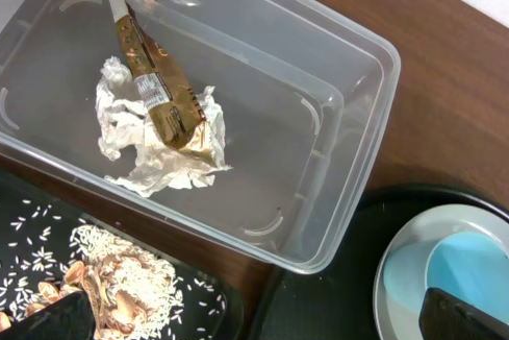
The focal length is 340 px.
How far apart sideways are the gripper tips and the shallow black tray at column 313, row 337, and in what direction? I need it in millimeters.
Right by 49 millimeters.

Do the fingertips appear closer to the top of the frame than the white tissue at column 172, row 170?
Nope.

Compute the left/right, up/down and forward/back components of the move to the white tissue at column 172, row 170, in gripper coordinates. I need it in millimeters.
Left by 68 millimeters, down by 31 millimeters and forward by 172 millimeters.

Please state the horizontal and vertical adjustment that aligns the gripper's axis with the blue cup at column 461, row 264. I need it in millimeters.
Right by 172 millimeters and down by 112 millimeters.

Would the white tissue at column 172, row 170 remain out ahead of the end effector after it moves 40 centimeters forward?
Nope.

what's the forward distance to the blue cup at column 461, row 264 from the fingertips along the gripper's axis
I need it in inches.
6.2 inches.

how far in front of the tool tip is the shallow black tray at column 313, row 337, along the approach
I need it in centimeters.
14.6 centimeters.

